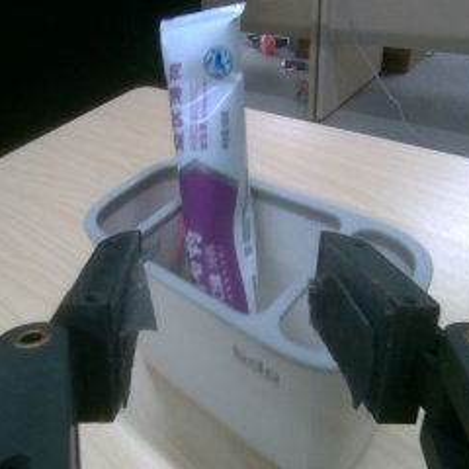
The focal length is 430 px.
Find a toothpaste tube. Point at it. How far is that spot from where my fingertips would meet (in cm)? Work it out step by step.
Where the fingertips would meet: pixel (224, 259), depth ≈ 11.2 cm
Toothpaste tube: pixel (198, 34), depth ≈ 17.9 cm
Ahead = object depth − fingertip depth = 17.9 − 11.2 = 6.7 cm
Right of the fingertips ≈ -0.6 cm
Down from the fingertips ≈ -9.1 cm
Straight-line distance = √(ahead² + right² + down²) = √(6.7² + (-0.6)² + (-9.1)²) = 11.3 cm
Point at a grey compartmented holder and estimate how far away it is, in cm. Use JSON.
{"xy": [251, 364], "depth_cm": 16.0}
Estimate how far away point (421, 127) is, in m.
1.508
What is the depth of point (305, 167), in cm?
42.0
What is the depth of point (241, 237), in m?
0.214
